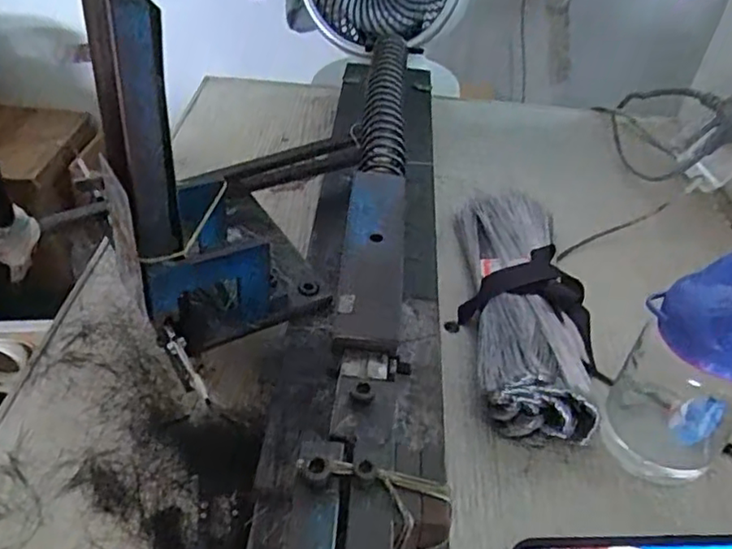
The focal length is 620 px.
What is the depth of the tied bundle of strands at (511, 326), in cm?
49.0
